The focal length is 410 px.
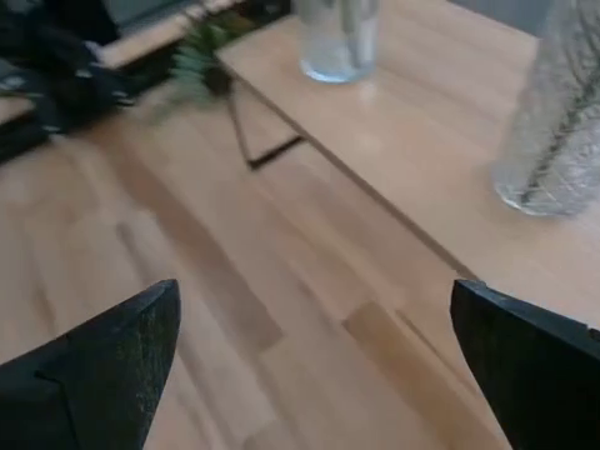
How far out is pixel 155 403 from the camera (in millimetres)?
90

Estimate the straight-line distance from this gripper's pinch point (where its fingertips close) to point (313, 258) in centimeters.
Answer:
29.1

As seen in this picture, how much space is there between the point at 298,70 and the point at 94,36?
0.695 metres

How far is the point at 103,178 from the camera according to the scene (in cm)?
50.7

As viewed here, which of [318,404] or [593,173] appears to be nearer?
[593,173]

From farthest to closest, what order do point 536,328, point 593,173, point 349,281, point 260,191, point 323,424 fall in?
1. point 260,191
2. point 349,281
3. point 323,424
4. point 593,173
5. point 536,328

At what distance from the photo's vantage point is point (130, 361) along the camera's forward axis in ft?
0.251

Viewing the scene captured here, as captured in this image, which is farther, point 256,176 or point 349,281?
point 256,176

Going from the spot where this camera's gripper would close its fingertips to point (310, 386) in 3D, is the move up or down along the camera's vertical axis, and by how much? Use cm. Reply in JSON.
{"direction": "down", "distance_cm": 11.3}

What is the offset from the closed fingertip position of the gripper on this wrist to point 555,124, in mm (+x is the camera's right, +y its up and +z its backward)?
(110, 64, -78)

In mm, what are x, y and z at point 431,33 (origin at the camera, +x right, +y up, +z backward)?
(110, 160, -340)

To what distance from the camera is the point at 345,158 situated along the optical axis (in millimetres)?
268

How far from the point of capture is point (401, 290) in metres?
0.368

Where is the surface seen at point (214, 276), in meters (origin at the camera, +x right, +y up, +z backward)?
(-0.086, -0.052, -0.401)

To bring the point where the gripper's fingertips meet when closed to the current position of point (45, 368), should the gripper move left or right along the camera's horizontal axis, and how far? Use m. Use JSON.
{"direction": "left", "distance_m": 0.045}

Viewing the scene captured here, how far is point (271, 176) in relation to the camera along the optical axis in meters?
0.472

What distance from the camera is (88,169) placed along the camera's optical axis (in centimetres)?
52.1

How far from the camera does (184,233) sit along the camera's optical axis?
438 millimetres

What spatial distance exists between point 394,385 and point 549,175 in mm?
197

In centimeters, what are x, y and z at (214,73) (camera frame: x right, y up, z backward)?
(-11.3, 20.0, -52.8)

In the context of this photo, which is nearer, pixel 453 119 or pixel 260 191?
pixel 453 119

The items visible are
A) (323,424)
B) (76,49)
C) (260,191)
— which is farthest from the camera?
(76,49)

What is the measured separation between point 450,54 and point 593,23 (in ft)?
0.584

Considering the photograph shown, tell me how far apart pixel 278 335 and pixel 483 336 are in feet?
0.921

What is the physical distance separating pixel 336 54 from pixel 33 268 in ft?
1.290

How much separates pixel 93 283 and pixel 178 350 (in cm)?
13.1

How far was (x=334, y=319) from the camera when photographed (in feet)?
1.180
